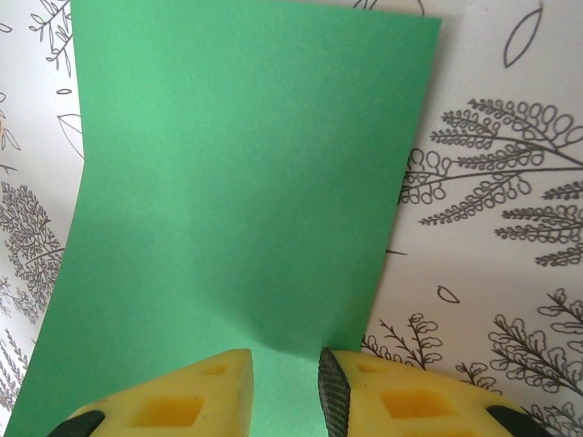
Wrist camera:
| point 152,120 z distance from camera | 10 cm |
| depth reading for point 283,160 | 8 cm |
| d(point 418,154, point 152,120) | 6 cm |
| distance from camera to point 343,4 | 7 cm |
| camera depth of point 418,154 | 7 cm |
